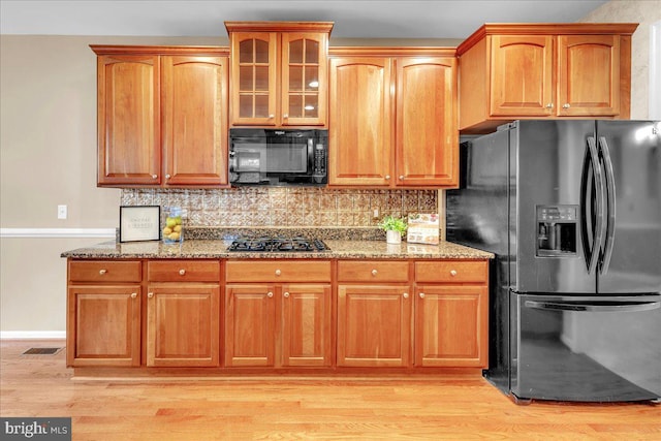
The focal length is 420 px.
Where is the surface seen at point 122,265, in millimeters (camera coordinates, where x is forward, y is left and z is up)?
(2629, 1292, -282)

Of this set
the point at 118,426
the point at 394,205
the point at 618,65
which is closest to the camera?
the point at 118,426

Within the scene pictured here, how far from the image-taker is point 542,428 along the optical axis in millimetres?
2180

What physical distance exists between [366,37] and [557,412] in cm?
293

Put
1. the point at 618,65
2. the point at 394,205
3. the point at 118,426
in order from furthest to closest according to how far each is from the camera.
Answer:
1. the point at 394,205
2. the point at 618,65
3. the point at 118,426

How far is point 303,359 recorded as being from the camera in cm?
266

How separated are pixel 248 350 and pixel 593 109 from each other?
2.65 metres

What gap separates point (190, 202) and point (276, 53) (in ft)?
4.32

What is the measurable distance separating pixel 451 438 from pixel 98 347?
2.13 m

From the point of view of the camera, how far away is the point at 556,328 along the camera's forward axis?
238 centimetres

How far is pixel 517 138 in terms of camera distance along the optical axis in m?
2.37

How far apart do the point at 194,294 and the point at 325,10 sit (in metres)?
2.15

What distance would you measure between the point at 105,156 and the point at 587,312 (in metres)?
3.19

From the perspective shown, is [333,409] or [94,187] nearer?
[333,409]

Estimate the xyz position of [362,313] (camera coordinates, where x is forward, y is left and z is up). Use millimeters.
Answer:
(2662, -198, -584)

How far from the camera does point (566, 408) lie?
2375mm

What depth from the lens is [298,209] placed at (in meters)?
3.35

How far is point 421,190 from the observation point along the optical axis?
338 cm

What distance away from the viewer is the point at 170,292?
8.63 ft

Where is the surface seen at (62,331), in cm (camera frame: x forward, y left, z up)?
(344, 218, -90)

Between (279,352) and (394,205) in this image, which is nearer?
(279,352)

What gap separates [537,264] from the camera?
2.39 meters
